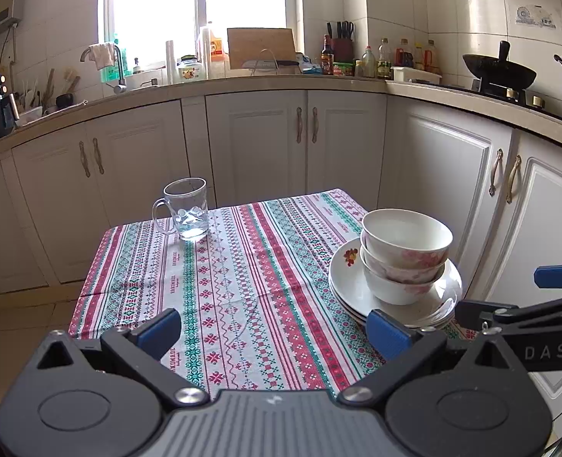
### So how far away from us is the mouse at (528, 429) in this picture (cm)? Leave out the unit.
not in view

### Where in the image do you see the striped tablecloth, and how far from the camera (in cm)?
(239, 293), 39.1 cm

